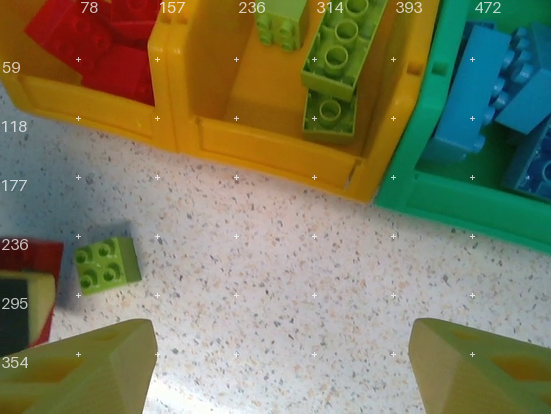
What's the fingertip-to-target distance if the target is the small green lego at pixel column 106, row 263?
around 165 mm
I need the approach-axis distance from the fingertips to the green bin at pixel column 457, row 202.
around 92 mm
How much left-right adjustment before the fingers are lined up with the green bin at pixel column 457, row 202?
right: 93 mm
